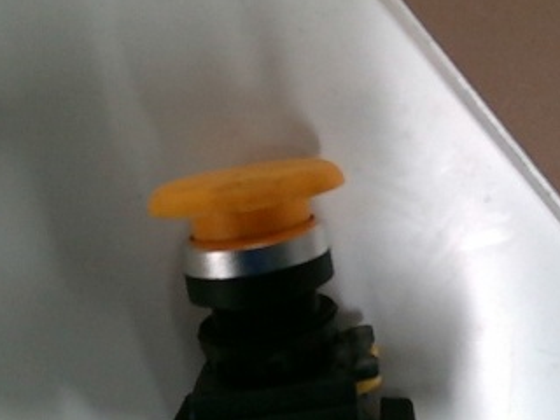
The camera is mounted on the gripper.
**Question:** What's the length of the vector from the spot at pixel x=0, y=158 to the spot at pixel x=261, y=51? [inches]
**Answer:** It's about 2.5 in.

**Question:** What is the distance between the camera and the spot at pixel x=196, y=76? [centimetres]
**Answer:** About 15.2 cm.

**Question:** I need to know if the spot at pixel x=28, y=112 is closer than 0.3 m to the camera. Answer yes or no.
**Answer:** Yes

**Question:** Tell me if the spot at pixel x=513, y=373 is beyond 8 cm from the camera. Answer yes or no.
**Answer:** Yes

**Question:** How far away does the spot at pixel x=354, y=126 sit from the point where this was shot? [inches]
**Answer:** Estimated at 6.1 in.

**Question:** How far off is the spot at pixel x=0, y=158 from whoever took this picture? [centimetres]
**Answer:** About 15.6 cm from the camera.

